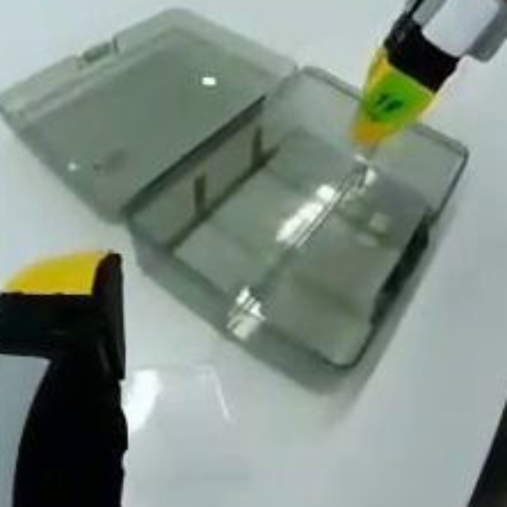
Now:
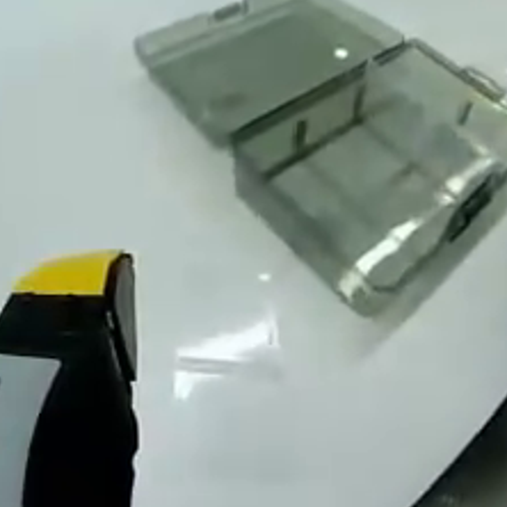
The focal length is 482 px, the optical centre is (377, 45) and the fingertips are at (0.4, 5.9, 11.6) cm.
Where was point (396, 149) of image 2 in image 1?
[309, 194]
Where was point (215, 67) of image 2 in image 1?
[91, 120]
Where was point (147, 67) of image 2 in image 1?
[15, 127]
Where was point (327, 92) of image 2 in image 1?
[224, 138]
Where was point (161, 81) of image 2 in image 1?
[32, 143]
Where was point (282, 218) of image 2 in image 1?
[197, 294]
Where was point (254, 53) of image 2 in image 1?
[132, 99]
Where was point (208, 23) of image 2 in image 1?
[78, 68]
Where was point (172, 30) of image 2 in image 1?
[39, 80]
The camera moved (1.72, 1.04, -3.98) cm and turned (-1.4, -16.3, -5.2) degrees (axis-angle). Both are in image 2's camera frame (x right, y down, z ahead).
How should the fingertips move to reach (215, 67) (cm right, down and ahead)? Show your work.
In image 1: (91, 120)
Lens distortion: too large to triangulate
Depth ≈ 30.7 cm
Right of the camera ≈ -10.7 cm
Down from the camera ≈ 1.5 cm
From the fingertips = (right, down, depth) - fingertips = (-10.7, 1.5, 30.7) - (0.4, 5.9, 11.6) = (-11.1, -4.4, 19.1) cm
Is that point where the fingertips would close? no
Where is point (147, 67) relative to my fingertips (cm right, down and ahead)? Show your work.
In image 1: (15, 127)
Lens distortion: too large to triangulate
Depth ≈ 28.9 cm
Right of the camera ≈ -15.0 cm
Down from the camera ≈ 1.4 cm
From the fingertips = (right, down, depth) - fingertips = (-15.0, 1.4, 28.9) - (0.4, 5.9, 11.6) = (-15.4, -4.5, 17.3) cm
Is that point where the fingertips would close? no
